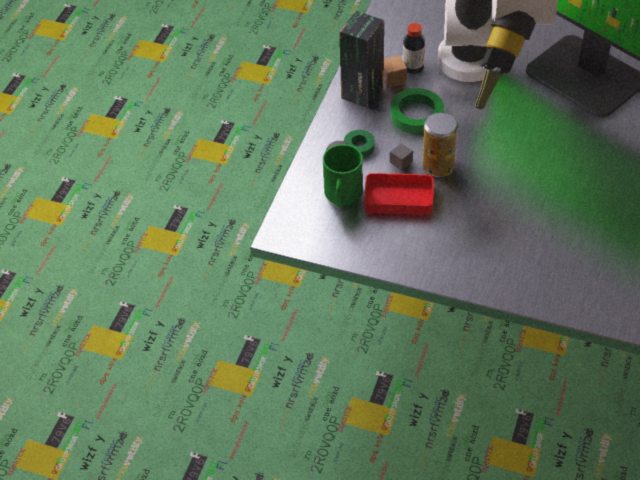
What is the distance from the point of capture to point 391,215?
225.1cm

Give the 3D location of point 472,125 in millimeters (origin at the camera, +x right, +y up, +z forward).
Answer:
(319, 239, 2400)

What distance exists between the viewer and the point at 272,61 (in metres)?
3.535

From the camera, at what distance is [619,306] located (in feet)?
6.874

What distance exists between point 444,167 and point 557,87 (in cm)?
35.6

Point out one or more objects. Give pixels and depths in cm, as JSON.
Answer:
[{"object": "tray", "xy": [398, 193], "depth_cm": 228.3}, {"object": "bottle", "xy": [414, 49], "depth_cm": 245.1}]

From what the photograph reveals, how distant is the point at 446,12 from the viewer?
2.412 m

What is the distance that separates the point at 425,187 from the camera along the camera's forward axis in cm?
229.1

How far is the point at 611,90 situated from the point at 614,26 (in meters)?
0.160

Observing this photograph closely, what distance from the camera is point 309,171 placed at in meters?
2.333

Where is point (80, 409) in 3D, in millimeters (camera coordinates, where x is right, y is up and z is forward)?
(-577, -408, 2769)

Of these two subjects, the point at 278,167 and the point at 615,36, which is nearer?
the point at 615,36

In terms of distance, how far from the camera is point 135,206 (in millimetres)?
3176

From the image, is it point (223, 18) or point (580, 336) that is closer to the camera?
point (580, 336)

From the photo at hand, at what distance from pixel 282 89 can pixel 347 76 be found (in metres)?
1.070

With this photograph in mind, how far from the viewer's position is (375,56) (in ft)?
7.773

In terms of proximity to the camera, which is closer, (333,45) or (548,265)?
(548,265)

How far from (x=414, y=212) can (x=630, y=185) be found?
436 mm
